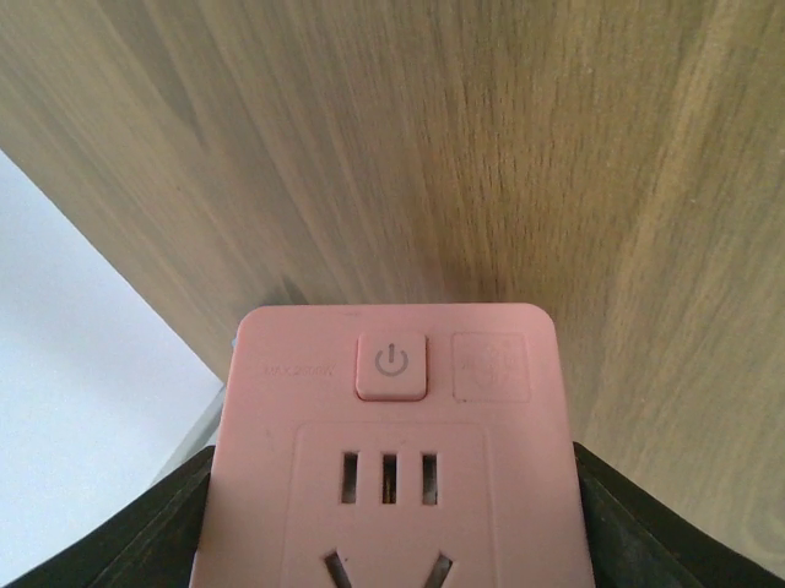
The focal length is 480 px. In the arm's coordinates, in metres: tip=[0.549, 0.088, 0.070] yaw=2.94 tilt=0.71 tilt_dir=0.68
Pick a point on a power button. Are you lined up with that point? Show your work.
Power button: pixel (390, 358)
Where the gripper would land if it went straight down: (487, 290)
Error right in the picture ≈ -0.005 m
Error up in the picture ≈ 0.026 m, ignoring height (the point only appears below the landing spot because of the viewpoint)
Picture right, in the arm's axes = (cos(yaw), sin(yaw)) = (cos(2.94), sin(2.94)) = (-0.980, 0.200)
Picture up, in the arm's axes = (-sin(yaw), cos(yaw)) = (-0.200, -0.980)
Move = error right * picture right + error up * picture up = -0.005 * (-0.980, 0.200) + 0.026 * (-0.200, -0.980) = (0.000, -0.026) m
Target = tip + move = (0.549, 0.088) + (0.000, -0.026) = (0.549, 0.062) m
Distance to move = sqrt(0.000^2 + (-0.026)^2) = 0.026 m
Lined up (within 0.02 m)? 0.026 >= 0.02, so no
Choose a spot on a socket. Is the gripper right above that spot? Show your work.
Socket: pixel (401, 489)
Where the gripper would land if it went straight down: (487, 290)
Error right in the picture ≈ 0.006 m, ignoring height (the point only appears left of the landing spot because of the viewpoint)
Error up in the picture ≈ 0.025 m, ignoring height (the point only appears below the landing spot because of the viewpoint)
Picture right, in the arm's axes = (cos(yaw), sin(yaw)) = (cos(2.94), sin(2.94)) = (-0.980, 0.200)
Picture up, in the arm's axes = (-sin(yaw), cos(yaw)) = (-0.200, -0.980)
Move = error right * picture right + error up * picture up = 0.006 * (-0.980, 0.200) + 0.025 * (-0.200, -0.980) = (-0.011, -0.023) m
Target = tip + move = (0.549, 0.088) + (-0.011, -0.023) = (0.538, 0.065) m
Distance to move = sqrt((-0.011)^2 + (-0.023)^2) = 0.025 m
Lined up (within 0.02 m)? 0.025 >= 0.02, so no
